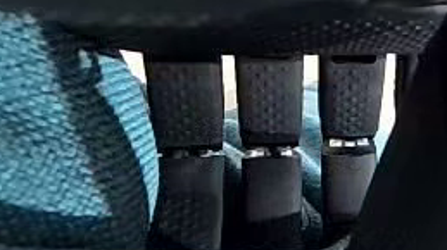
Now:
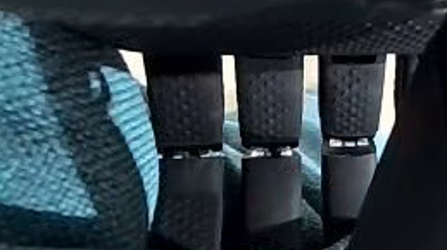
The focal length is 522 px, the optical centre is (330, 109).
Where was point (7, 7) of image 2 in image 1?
on the gripper
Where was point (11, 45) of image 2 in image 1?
moved
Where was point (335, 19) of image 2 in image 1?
on the gripper
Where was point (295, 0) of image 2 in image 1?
on the gripper
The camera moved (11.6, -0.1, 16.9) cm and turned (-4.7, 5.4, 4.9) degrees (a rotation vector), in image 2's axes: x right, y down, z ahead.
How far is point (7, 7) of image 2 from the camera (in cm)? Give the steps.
Match in image 1: it moves with the camera, so can't triangulate
Depth by eye ≈ 6.5 cm
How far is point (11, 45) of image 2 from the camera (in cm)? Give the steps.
Match in image 1: it moved, so can't triangulate
Depth by eye ≈ 7.2 cm
